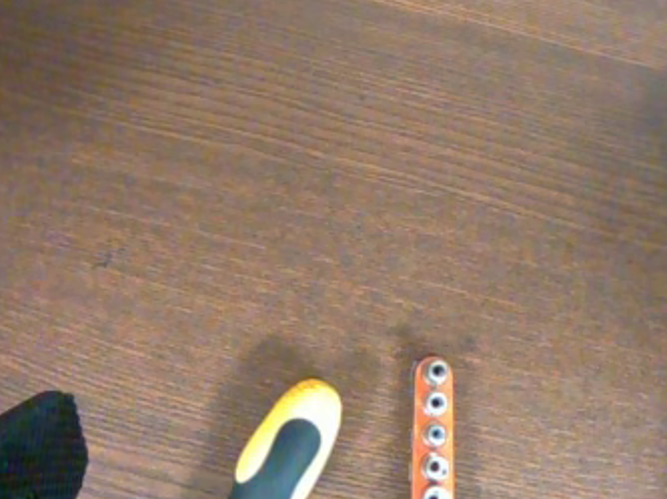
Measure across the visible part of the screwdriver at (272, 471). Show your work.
Actual size ≈ 3.1 cm
Edges: (240, 455), (312, 491)
Apparent size = √((312 - 240)² + (491 - 455)²) = 80 px
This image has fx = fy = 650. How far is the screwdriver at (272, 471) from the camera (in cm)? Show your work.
Depth = focal length × actual size / apparent size = 650 × 3.1 / 80 = 25.2 cm
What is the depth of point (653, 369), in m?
0.30
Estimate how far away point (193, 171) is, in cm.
31.5
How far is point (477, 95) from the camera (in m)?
0.35
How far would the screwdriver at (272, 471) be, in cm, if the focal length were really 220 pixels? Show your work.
Depth = focal length × actual size / apparent size = 220 × 3.1 / 80 = 8.5 cm
